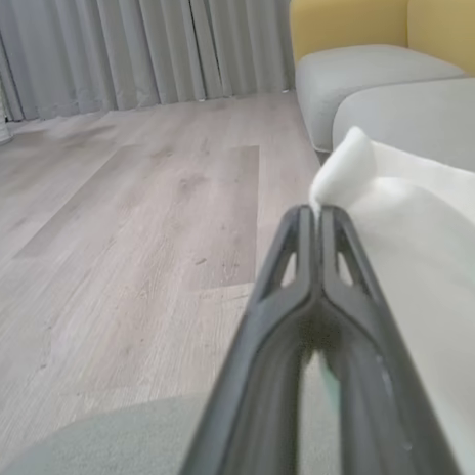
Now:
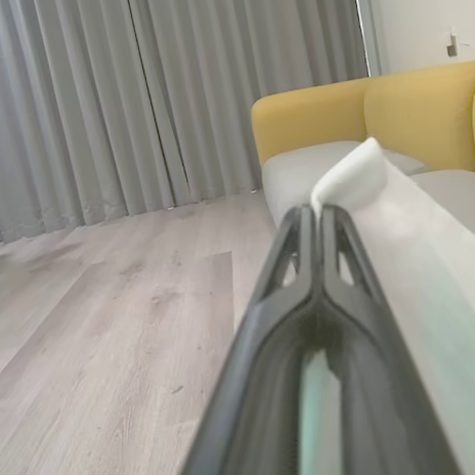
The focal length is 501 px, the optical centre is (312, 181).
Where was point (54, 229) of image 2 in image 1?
[88, 111]
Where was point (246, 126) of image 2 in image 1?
[283, 20]
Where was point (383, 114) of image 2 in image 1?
[427, 16]
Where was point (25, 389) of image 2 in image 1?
[58, 249]
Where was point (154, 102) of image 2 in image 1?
out of view
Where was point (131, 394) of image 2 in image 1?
[156, 261]
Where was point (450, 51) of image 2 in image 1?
out of view
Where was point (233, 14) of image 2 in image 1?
out of view
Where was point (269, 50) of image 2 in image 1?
out of view
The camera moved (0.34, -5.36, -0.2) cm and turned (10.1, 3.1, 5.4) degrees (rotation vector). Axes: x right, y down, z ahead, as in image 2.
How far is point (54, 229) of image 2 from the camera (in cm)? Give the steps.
Match in image 1: (88, 111)
Lens distortion: small
Without the rotation = (88, 111) rotated by (-10.1, -3.1, -5.4) degrees = (54, 222)
Disparity in y = 222 - 229 = -7 px, too small to triangulate
Depth by eye ~ 340.9 cm
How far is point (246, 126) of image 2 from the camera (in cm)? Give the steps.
Match in image 1: (283, 20)
Lens distortion: small
Without the rotation = (283, 20) rotated by (-10.1, -3.1, -5.4) degrees = (247, 117)
Disparity in y = 117 - 126 = -9 px, too small to triangulate
Depth by eye ~ 354.1 cm
